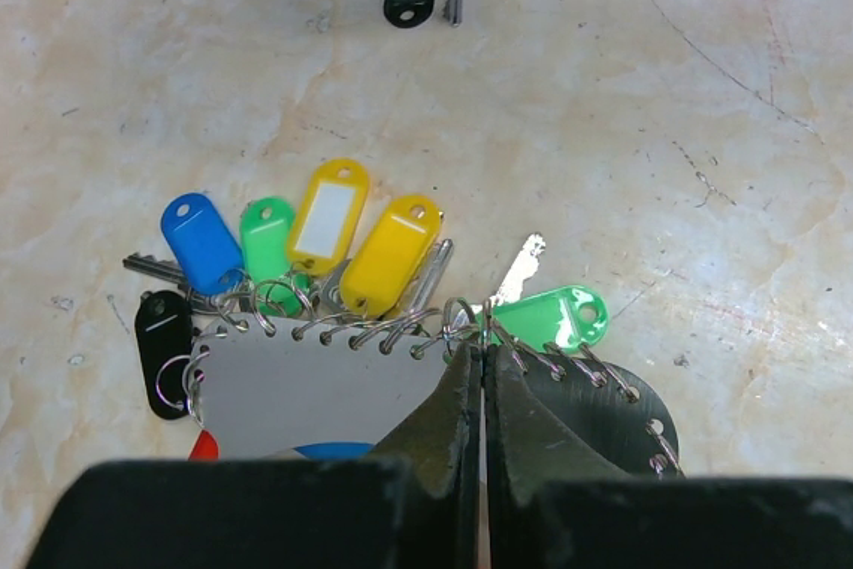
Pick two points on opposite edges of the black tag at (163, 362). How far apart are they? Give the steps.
Physical span ≈ 4.7 cm
Edge pixels: (163, 291), (163, 417)
Span in the image = 417 − 291 = 126 px
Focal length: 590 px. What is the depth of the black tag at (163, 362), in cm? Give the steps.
Depth = focal length × physical span / span in the image = 590 × 4.7 / 126 = 22.0 cm
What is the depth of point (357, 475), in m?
0.03
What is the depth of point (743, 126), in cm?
21.0
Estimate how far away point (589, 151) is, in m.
0.21
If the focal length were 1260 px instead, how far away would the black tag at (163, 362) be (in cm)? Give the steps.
Depth = focal length × physical span / span in the image = 1260 × 4.7 / 126 = 47.0 cm
